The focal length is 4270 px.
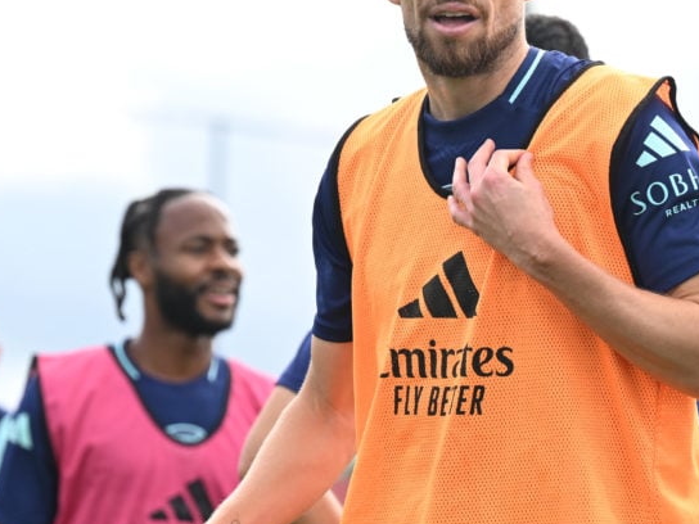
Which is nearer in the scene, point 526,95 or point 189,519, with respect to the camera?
point 526,95

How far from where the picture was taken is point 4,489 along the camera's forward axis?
1094 cm

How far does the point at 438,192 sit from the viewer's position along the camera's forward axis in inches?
262

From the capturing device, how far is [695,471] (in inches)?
255

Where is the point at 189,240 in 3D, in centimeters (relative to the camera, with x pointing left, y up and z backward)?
(42, 6, -1137)

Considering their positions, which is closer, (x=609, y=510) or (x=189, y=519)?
(x=609, y=510)

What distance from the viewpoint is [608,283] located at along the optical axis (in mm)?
6075

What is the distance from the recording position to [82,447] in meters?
10.8

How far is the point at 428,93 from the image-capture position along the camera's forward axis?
689cm

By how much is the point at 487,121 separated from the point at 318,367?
85 centimetres

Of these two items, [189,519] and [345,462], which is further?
[189,519]

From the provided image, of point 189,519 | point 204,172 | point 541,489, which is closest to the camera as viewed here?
point 541,489

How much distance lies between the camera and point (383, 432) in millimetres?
6612

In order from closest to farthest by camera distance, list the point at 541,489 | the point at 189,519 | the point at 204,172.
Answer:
the point at 541,489
the point at 189,519
the point at 204,172

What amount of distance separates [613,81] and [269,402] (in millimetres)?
2588

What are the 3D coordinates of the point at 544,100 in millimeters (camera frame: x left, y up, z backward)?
(-299, 247, -6552)

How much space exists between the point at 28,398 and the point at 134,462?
0.47m

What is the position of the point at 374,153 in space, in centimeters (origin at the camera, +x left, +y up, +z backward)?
(-4, 18, -700)

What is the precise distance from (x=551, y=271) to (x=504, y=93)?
2.04ft

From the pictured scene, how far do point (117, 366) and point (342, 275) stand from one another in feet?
13.0

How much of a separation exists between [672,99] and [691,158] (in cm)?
18

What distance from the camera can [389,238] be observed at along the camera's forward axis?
677 centimetres

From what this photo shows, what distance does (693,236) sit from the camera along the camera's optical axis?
6.23 m
